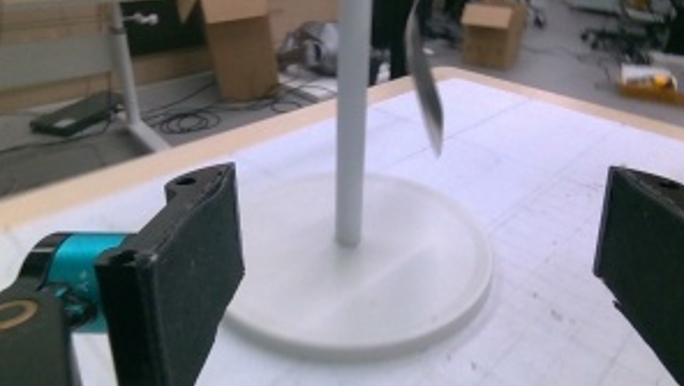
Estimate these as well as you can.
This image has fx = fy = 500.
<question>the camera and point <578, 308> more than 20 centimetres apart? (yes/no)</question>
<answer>Yes</answer>
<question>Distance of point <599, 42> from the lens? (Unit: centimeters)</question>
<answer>363 centimetres or so.</answer>
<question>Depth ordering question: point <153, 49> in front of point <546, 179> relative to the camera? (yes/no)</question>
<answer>No</answer>
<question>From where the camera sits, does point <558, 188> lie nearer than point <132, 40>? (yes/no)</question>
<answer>Yes</answer>
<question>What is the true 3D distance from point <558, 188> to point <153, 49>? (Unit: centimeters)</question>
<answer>It's about 257 centimetres.</answer>
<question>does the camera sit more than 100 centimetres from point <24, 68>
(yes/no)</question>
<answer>Yes</answer>
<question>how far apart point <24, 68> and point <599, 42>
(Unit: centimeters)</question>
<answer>Close to 364 centimetres.</answer>
